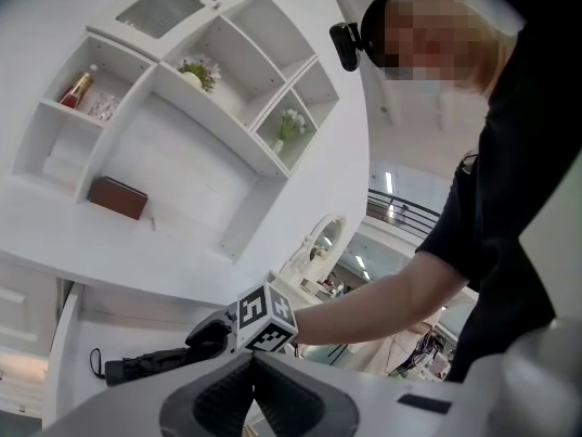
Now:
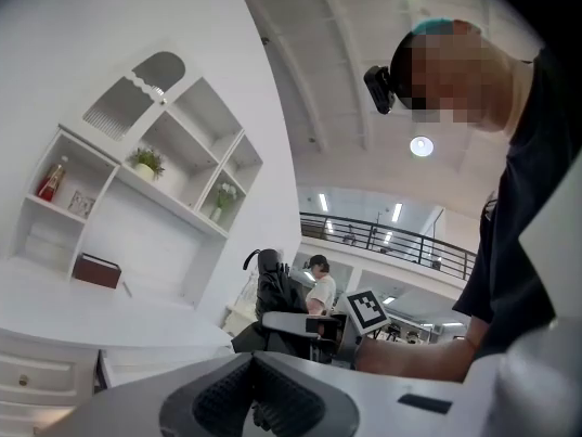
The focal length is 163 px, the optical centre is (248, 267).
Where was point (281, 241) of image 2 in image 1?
[346, 208]
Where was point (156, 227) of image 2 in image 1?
[199, 156]
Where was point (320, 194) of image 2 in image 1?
[386, 173]
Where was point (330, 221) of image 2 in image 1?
[394, 203]
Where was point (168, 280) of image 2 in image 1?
[207, 225]
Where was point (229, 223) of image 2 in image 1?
[292, 161]
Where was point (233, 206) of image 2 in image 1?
[299, 142]
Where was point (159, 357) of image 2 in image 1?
[169, 313]
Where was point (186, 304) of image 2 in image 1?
[225, 255]
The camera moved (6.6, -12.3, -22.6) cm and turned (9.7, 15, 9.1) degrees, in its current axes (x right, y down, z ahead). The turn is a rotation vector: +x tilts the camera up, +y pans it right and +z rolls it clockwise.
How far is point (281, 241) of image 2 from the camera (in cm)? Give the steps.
Same point in image 1: (346, 208)
Lens distortion: too large to triangulate
Depth by eye ≈ 215.7 cm
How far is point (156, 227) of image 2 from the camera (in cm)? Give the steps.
Same point in image 1: (199, 156)
Lens distortion: too large to triangulate
Depth by eye ≈ 89.8 cm
